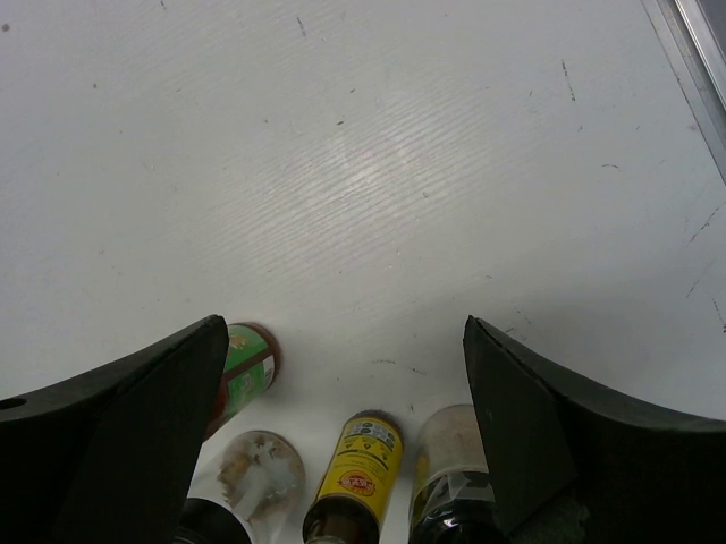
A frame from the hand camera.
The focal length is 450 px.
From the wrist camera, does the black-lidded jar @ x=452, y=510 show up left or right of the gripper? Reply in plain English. The black-lidded jar @ x=452, y=510 is positioned to the gripper's right.
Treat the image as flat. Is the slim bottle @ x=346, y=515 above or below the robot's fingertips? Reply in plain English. The slim bottle @ x=346, y=515 appears below the robot's fingertips in the image.
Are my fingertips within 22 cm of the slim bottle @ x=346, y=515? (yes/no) Yes
